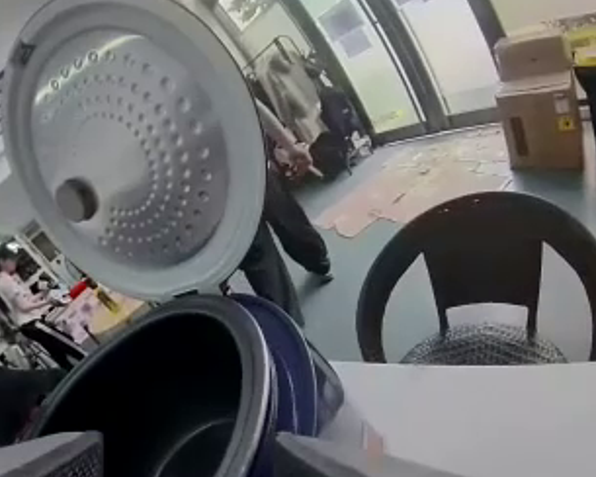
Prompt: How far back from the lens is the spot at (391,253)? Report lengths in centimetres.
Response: Approx. 76.5 cm

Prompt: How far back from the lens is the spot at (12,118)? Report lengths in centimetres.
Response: Approx. 19.3 cm

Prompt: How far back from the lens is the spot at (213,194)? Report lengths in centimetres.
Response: Approx. 21.2 cm

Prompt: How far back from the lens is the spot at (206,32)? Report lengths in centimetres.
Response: Approx. 15.2 cm

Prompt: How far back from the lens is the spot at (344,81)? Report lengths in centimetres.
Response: Approx. 342.3 cm

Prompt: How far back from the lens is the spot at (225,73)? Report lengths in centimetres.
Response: Approx. 16.4 cm

